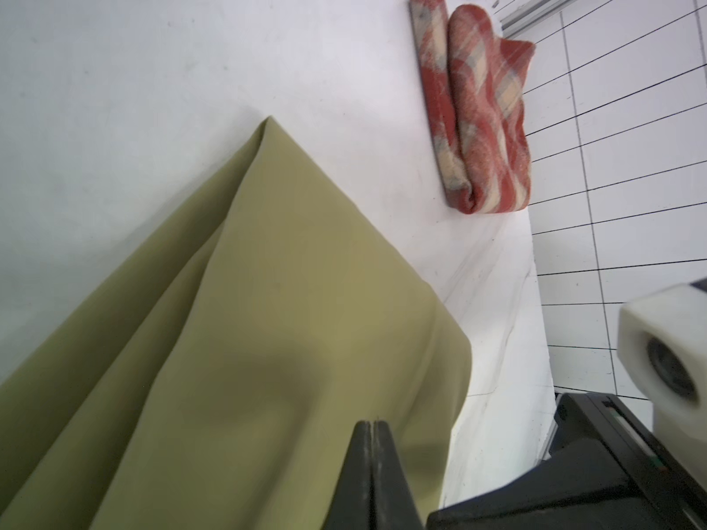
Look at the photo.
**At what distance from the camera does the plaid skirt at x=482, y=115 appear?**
around 0.299 meters

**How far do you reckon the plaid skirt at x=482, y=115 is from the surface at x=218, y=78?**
around 0.256 meters

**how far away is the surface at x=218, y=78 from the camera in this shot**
around 0.146 meters

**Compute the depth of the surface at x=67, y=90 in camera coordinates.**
around 0.106 meters

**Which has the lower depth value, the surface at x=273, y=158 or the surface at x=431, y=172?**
the surface at x=273, y=158

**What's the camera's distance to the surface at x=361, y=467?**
around 0.074 meters

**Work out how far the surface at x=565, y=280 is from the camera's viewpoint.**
around 0.599 meters

